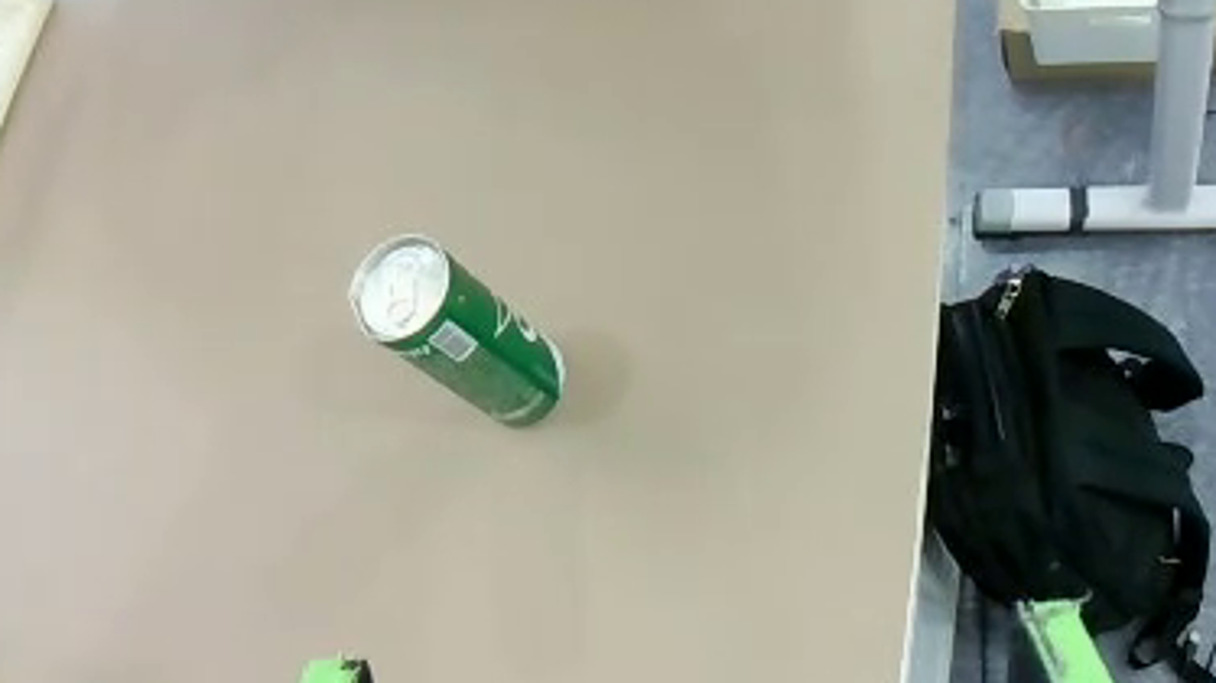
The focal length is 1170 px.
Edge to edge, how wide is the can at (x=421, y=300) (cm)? 4.8cm
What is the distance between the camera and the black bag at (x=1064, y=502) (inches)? 41.4in
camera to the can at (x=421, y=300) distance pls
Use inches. 20.5in
